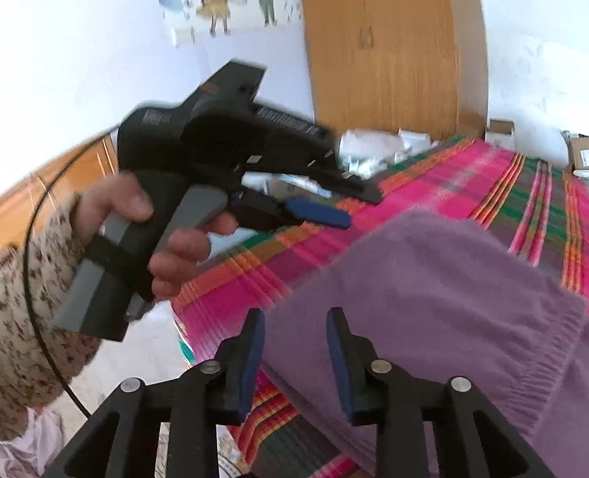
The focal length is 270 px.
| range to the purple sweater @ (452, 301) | 6 in. |
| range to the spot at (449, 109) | 33 in. |
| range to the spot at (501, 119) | 41 in. |
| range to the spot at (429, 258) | 8 in. |
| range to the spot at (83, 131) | 31 in. |
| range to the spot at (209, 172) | 6 in. |
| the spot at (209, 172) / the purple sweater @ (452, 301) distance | 7 in. |
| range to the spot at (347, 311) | 7 in. |
